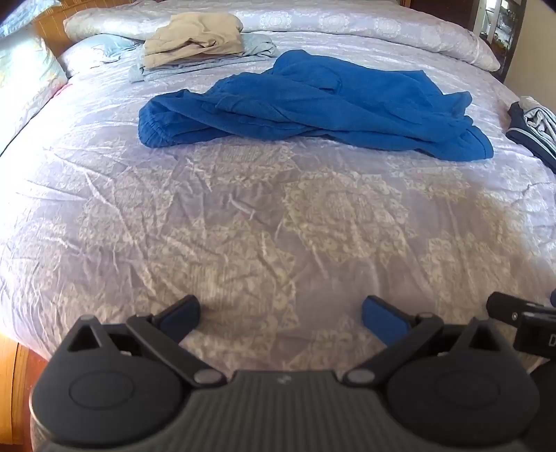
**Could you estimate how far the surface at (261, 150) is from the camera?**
around 9.3 inches

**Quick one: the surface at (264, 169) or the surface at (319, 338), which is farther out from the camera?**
the surface at (264, 169)

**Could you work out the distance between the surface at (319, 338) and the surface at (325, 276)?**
around 1.5 inches

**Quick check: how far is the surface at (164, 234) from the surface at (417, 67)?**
around 27.0 inches

